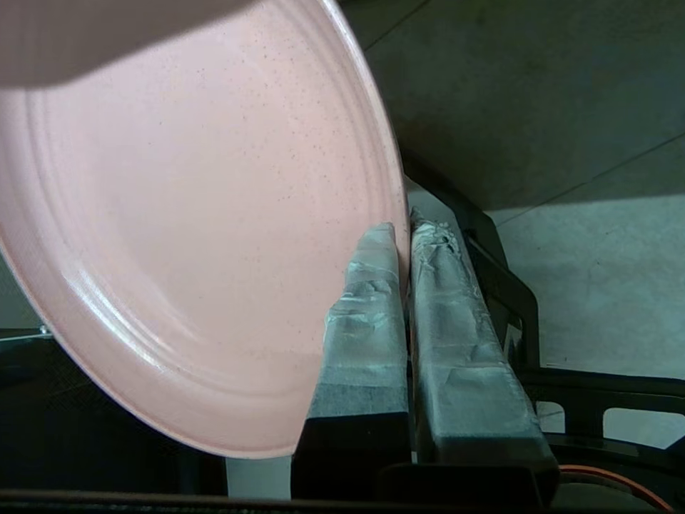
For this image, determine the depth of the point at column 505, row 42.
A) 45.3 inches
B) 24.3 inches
B)

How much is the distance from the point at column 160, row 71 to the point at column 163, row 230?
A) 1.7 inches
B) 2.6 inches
B)

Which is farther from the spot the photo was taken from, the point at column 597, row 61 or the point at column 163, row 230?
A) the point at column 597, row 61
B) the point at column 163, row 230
A)

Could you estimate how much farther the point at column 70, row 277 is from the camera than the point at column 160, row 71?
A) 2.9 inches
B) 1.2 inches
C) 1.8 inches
C)

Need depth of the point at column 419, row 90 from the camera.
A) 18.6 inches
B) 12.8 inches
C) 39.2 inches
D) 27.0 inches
D)

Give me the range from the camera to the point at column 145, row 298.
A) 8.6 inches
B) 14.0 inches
A)

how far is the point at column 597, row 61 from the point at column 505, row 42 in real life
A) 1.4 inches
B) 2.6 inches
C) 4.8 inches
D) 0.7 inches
C)

